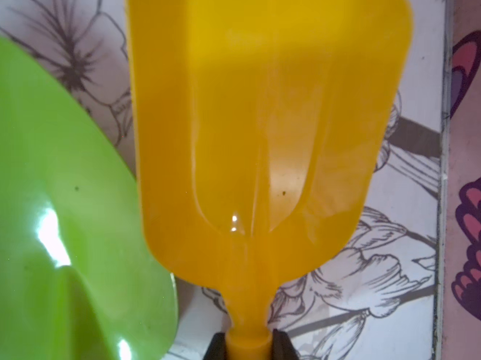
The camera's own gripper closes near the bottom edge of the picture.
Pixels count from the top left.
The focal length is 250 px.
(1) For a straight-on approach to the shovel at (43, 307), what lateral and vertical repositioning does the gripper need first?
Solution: Left 6.7 cm and up 2.6 cm
